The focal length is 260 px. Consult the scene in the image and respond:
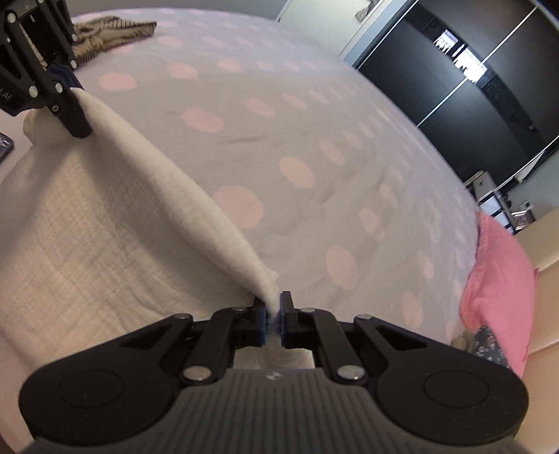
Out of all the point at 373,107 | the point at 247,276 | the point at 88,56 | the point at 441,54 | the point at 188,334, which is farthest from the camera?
the point at 441,54

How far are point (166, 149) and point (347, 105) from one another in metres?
0.665

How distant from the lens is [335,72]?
3.106 feet

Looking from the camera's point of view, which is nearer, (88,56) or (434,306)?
(88,56)

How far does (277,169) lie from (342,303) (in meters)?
0.236

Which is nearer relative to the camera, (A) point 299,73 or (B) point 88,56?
(B) point 88,56

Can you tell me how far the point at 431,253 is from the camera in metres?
0.586

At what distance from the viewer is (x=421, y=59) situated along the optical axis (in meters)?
1.603

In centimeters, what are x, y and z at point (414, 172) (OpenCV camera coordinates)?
(47.2, -21.9, 79.6)

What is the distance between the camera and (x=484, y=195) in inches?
51.08

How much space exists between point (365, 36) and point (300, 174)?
214.9 cm

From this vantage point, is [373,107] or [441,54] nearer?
[373,107]

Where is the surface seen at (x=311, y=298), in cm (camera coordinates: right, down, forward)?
(4.5, 8.2, 33.8)

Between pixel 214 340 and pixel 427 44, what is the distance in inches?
99.62

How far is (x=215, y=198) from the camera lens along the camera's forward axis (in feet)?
1.101

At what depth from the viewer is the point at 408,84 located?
178.8 centimetres

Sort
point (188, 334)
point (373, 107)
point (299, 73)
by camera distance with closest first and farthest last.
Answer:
point (188, 334) → point (299, 73) → point (373, 107)

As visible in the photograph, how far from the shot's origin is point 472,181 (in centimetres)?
166.5

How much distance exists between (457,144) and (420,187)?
165.0cm

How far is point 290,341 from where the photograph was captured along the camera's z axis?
9.3 centimetres

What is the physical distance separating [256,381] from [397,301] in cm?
44.3

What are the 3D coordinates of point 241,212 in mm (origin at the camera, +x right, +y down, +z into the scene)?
(-48, -31, 347)

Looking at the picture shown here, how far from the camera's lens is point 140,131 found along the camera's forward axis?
0.321 meters
